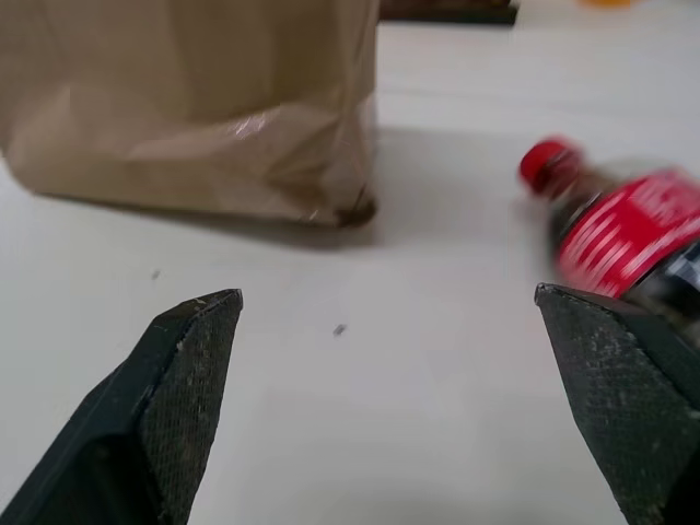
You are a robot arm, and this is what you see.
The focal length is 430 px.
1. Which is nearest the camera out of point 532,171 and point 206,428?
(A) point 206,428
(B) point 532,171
A
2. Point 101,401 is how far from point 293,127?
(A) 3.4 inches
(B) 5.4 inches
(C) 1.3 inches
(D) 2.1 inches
B
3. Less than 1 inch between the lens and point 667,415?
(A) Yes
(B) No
B
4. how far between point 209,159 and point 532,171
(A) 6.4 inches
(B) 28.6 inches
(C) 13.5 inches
A
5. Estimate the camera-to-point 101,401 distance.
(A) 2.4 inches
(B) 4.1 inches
A
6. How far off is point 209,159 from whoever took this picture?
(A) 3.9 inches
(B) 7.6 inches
B
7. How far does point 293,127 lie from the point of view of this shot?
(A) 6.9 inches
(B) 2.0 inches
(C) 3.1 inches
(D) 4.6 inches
A
